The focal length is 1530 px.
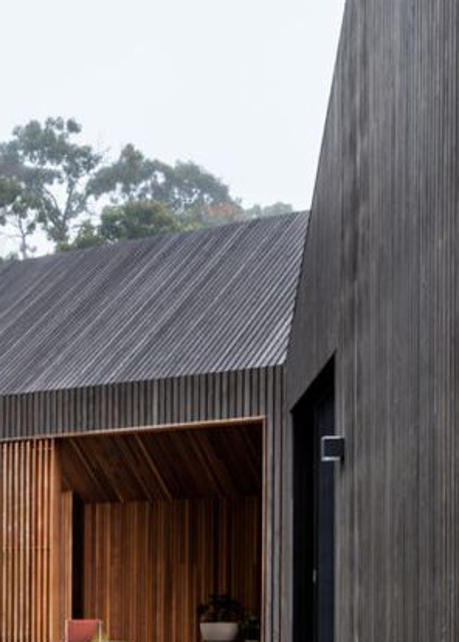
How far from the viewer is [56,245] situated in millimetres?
40284

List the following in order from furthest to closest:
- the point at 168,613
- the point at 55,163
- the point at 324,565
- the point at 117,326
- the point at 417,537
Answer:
the point at 55,163 > the point at 168,613 > the point at 117,326 > the point at 324,565 > the point at 417,537

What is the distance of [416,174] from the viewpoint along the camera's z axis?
24.0 feet

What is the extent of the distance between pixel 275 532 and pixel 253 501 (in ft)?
15.6

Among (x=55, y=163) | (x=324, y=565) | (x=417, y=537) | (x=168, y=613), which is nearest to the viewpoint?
(x=417, y=537)

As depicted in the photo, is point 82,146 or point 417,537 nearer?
point 417,537

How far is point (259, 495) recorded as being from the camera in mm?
16953

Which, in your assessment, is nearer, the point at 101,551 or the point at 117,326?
the point at 117,326

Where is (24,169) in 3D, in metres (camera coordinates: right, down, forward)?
(-5.87, -4.32, 43.51)

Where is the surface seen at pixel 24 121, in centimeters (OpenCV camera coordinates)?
(-593, -575, 4395)

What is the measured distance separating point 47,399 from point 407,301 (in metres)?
6.69

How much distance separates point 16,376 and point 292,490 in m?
3.62

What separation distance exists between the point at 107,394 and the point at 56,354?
150cm

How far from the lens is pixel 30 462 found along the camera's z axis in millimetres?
13585

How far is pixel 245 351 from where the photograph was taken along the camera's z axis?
502 inches

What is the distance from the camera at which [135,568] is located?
17626mm

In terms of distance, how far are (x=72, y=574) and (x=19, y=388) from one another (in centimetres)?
462

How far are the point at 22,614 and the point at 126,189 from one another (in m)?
30.2

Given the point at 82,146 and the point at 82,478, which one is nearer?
the point at 82,478

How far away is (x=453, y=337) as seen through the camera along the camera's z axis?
21.2 ft

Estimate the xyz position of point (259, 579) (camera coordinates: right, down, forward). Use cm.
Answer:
(34, 290, 1717)

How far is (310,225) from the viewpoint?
38.4 ft

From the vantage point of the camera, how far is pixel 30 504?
44.3 ft
